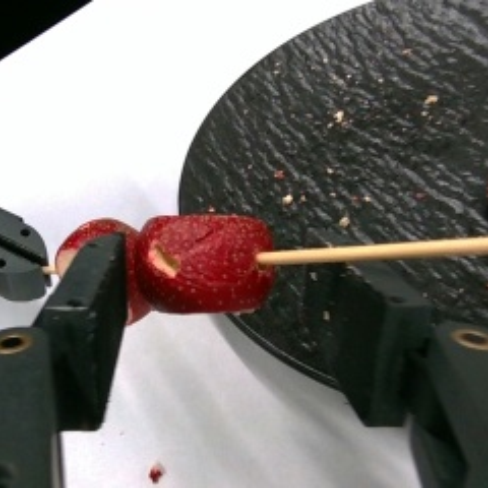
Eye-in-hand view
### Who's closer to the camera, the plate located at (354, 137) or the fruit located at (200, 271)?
the fruit

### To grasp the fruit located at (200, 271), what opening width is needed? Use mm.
26 mm

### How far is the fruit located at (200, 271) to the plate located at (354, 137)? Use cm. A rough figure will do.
13 cm

